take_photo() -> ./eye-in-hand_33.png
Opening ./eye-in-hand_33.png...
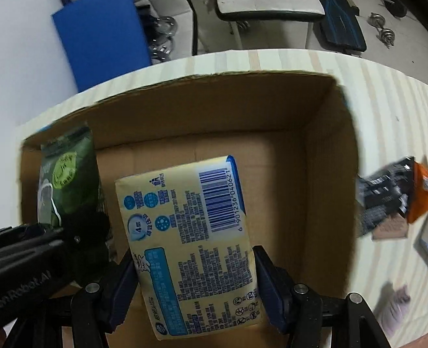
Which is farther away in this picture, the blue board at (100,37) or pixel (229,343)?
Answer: the blue board at (100,37)
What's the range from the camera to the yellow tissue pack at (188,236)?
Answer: 8.7 cm
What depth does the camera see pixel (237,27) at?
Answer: 67.9 cm
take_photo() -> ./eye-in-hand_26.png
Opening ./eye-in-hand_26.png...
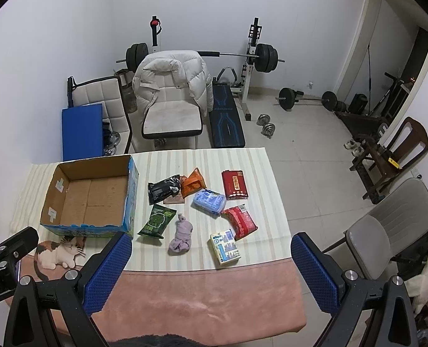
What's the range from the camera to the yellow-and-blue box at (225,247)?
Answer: 50.3 cm
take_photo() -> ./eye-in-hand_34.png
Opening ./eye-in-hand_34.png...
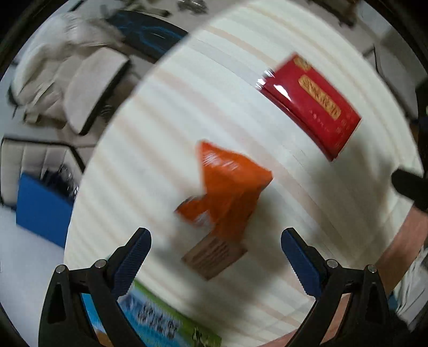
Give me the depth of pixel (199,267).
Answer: 16.2 cm
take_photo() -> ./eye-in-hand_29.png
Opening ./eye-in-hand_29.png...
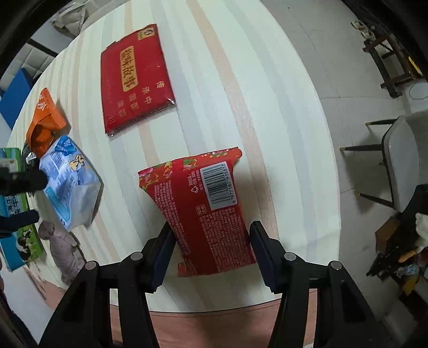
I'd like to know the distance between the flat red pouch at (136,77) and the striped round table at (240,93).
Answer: 10.1 cm
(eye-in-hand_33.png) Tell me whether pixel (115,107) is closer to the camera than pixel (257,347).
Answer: yes
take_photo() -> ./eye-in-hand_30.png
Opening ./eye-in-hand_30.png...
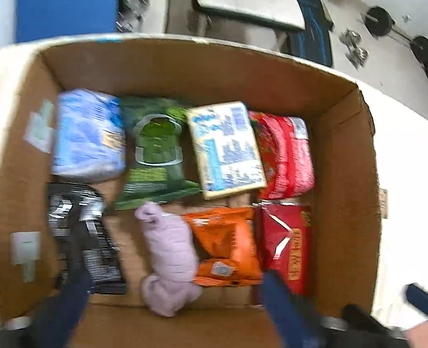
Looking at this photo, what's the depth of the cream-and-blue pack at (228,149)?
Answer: 24.1 cm
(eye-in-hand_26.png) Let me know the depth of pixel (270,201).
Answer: 64.3 cm
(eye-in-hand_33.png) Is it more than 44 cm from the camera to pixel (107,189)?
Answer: no
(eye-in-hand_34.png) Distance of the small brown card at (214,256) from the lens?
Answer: 15.8 cm
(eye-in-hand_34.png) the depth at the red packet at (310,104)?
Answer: 11.8 cm
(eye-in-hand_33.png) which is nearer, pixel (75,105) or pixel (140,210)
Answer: pixel (140,210)
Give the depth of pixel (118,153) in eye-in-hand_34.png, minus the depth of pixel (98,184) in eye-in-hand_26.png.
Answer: -46.1 cm
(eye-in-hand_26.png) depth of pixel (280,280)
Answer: 48.4 cm
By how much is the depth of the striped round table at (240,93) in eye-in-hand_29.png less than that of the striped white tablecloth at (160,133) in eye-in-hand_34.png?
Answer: 2.5 cm
